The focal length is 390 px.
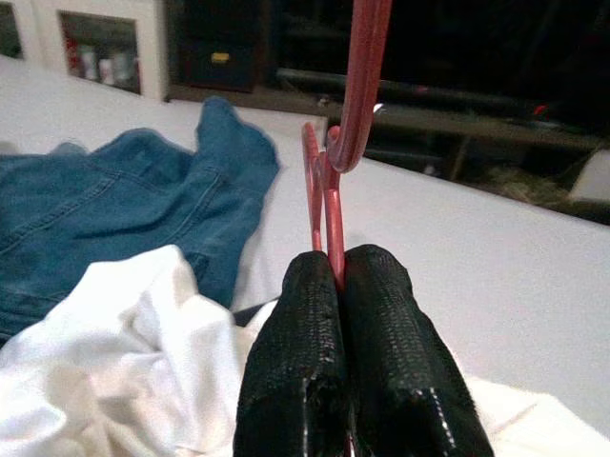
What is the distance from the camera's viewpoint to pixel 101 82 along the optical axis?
4.163ft

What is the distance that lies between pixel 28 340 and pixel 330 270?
0.181 meters

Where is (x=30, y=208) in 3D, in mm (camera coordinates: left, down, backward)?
(232, -13, -325)

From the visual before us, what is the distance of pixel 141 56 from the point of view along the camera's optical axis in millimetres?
1188

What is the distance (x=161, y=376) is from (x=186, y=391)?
0.73 inches

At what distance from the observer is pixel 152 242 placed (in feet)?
1.049

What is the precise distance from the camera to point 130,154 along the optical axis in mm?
432

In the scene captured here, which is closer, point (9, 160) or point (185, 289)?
point (185, 289)

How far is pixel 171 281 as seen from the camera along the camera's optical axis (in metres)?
0.209

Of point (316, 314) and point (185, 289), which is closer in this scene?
point (316, 314)

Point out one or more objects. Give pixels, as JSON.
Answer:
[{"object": "red hanger", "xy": [328, 191]}]

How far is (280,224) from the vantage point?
389mm

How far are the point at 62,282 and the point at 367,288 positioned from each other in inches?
10.43

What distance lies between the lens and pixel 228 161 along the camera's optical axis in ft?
1.307

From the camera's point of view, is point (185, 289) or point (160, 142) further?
point (160, 142)

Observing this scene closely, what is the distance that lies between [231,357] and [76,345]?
0.077m

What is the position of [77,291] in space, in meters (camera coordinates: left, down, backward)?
(0.125, 0.037, -0.211)

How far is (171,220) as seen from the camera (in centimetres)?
34.5
